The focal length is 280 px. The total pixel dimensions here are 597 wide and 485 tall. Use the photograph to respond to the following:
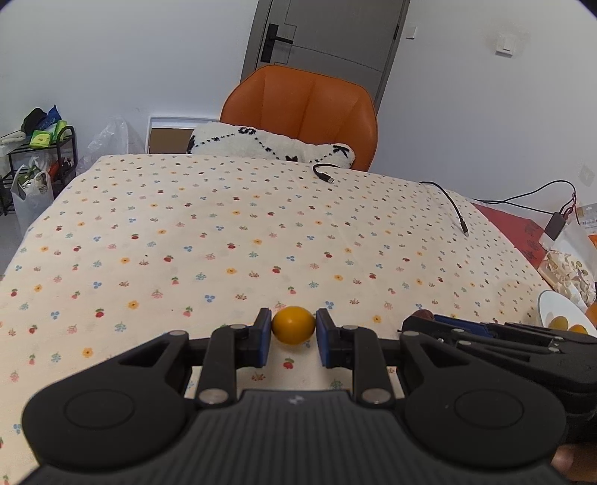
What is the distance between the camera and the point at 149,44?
1.013 meters

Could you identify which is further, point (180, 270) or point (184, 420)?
point (180, 270)

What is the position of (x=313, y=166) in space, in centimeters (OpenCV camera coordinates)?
(2.9, -13.3, 43.1)

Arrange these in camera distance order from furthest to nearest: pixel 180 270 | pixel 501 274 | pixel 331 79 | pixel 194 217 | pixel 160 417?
1. pixel 331 79
2. pixel 501 274
3. pixel 194 217
4. pixel 180 270
5. pixel 160 417

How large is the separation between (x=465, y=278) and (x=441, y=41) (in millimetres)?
1413

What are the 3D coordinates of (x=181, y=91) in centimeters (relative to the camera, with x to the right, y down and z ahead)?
(-62.5, -86.3, 124.4)

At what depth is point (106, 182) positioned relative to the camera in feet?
0.894

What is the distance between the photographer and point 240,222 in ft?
0.873

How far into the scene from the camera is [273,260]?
0.766 feet

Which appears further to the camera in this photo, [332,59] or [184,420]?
[332,59]

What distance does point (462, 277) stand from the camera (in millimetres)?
282

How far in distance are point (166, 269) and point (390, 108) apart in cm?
167.9

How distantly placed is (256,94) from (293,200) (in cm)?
59.9

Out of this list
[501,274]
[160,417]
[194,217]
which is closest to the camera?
[160,417]

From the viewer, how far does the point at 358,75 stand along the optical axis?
1421 millimetres

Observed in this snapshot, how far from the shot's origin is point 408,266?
0.271 metres

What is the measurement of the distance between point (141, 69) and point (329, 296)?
5.188 ft

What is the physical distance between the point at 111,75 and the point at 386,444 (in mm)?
1736

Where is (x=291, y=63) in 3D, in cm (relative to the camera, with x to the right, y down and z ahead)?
(-2.1, -103.4, 129.7)

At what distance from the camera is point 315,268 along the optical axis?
23.8 cm

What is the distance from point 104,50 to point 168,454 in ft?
5.706

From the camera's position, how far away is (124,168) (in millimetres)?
308
